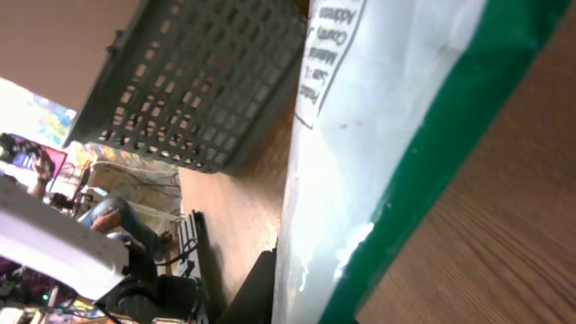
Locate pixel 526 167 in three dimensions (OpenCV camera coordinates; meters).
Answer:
(0.199, 0.006, 0.239)

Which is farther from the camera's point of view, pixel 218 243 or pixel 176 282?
pixel 218 243

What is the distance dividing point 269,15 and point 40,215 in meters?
0.413

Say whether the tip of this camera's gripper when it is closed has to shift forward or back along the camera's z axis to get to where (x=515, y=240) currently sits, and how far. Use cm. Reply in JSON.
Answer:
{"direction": "forward", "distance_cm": 13.1}

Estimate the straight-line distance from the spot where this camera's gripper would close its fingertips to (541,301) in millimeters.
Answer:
218

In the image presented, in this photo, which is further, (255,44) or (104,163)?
(104,163)

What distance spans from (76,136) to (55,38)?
1.628ft

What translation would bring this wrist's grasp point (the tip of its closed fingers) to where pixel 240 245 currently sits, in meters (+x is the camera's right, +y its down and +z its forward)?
(-0.074, 0.105, 0.389)

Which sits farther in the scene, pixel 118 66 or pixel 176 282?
pixel 176 282

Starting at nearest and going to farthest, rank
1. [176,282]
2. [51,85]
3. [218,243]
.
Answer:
[176,282] → [218,243] → [51,85]

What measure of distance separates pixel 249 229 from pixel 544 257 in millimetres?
371

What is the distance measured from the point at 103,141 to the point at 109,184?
2.152 meters

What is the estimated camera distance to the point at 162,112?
45.7cm

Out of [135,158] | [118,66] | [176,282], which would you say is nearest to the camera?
[118,66]

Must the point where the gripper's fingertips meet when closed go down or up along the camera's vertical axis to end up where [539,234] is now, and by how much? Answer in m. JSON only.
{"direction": "down", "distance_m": 0.020}

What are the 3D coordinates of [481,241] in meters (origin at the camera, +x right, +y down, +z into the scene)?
(0.164, 0.068, 0.242)

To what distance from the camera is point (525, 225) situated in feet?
0.739

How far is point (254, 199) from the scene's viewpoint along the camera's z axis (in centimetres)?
50.7

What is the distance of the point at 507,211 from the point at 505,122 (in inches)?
3.25

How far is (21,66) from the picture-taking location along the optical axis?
716 millimetres

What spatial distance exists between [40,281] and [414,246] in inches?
66.13

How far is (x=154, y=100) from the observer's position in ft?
1.447

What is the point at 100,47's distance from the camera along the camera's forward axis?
2.521ft

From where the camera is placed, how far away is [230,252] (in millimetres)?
498

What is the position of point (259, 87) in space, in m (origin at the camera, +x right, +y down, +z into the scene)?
(-0.046, -0.130, 0.518)

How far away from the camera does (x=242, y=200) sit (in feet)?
1.746

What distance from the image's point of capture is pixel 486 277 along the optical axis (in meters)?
0.230
